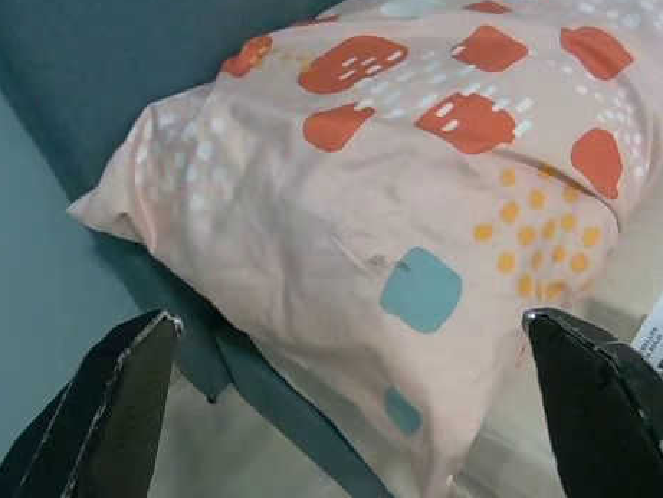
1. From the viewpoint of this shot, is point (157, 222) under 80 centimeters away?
yes
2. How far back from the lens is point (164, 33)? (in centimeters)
47.7
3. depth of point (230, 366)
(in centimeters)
77.9
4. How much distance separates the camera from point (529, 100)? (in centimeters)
44.4
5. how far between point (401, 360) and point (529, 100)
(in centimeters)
21.9
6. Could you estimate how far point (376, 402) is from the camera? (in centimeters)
42.4
